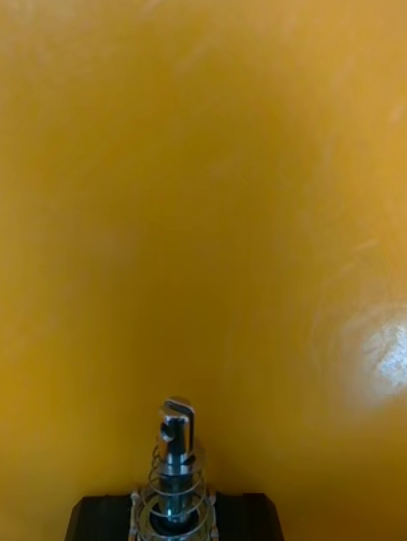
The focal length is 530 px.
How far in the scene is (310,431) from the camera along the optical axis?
95mm

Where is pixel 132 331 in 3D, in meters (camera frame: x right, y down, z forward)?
(-0.011, 0.010, 0.084)

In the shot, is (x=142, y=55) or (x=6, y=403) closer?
(x=142, y=55)

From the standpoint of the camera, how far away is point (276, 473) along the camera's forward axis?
0.10 meters

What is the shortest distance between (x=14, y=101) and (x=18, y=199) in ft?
0.04

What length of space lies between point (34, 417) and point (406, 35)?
82mm

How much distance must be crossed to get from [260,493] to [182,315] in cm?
4.1

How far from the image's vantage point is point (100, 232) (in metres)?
0.08

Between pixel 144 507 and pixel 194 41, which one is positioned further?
pixel 144 507

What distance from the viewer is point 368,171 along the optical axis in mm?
77

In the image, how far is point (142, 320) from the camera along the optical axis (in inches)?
3.28

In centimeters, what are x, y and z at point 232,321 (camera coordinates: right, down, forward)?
(0.5, 0.8, 8.5)

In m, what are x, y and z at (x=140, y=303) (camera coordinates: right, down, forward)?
(-0.010, 0.005, 0.082)

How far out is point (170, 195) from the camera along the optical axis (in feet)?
0.25

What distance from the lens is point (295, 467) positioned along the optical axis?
99 mm

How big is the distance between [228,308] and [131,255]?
1.8cm

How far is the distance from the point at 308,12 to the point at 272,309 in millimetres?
43

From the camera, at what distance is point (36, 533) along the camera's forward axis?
101 mm

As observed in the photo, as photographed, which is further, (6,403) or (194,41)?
(6,403)

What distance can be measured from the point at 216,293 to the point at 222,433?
1.09 inches

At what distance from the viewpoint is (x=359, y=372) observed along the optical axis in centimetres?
9.1
